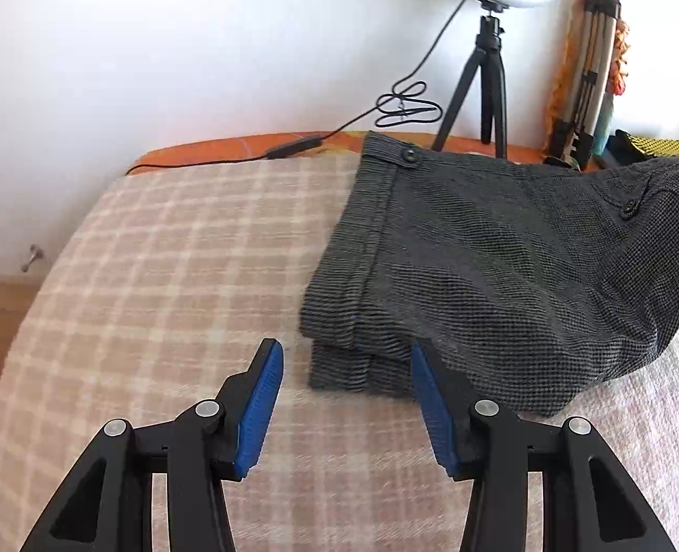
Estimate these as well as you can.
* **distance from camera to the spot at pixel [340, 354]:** 7.4 in
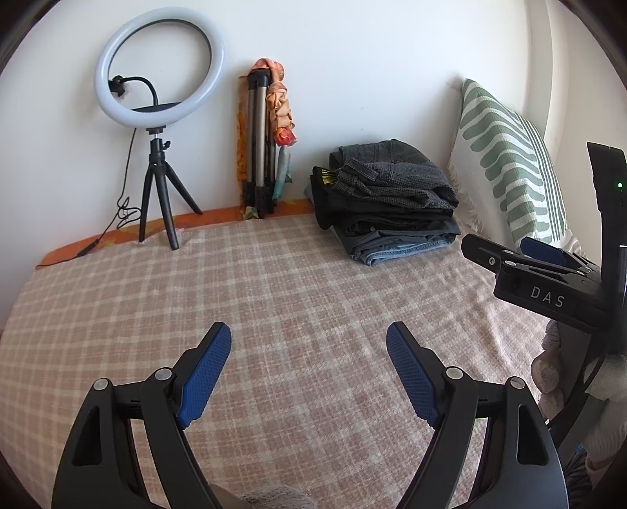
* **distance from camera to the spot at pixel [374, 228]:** 14.8 in
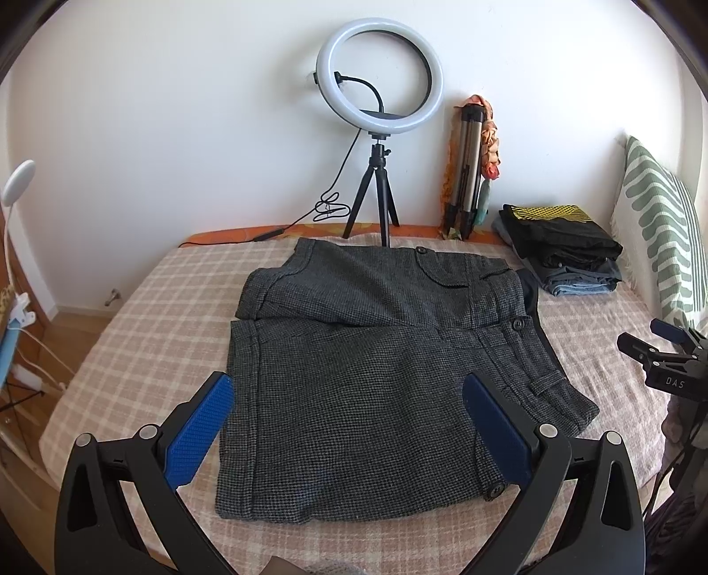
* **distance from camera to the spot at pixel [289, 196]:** 23.2 in
